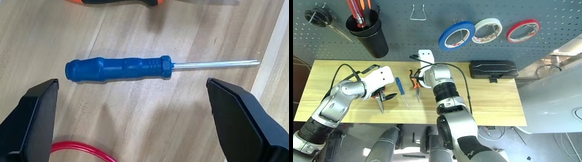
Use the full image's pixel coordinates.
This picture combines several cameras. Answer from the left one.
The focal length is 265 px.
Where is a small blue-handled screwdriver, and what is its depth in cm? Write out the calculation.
Position in the image: (118, 68)
Endpoints: (65, 71), (259, 61)
Span in pixels = sqrt((259 - 65)**2 + (71 - 61)**2) = 194 px
True span ~ 15.9 cm
Distance = focal length * true span / span in pixels = 265 * 15.9 / 194 = 21.7 cm
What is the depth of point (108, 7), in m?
0.237
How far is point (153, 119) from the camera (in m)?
0.220
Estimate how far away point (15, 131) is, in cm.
8.5
